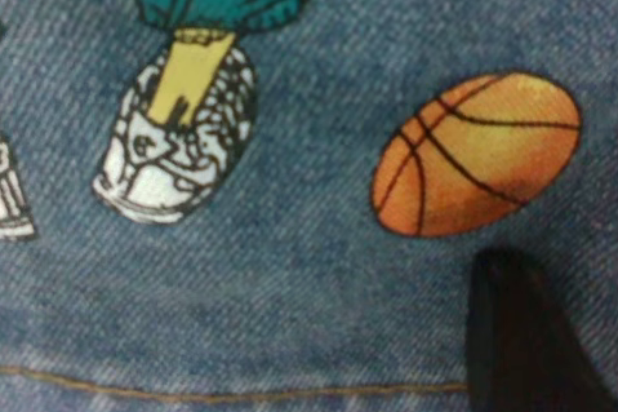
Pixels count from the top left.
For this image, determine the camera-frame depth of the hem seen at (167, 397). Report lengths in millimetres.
roughly 122 millimetres

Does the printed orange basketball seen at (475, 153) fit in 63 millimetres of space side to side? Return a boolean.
true

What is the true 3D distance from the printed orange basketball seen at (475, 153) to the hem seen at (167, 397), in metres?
roughly 0.060 metres

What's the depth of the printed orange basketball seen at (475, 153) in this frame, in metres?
roughly 0.102 metres

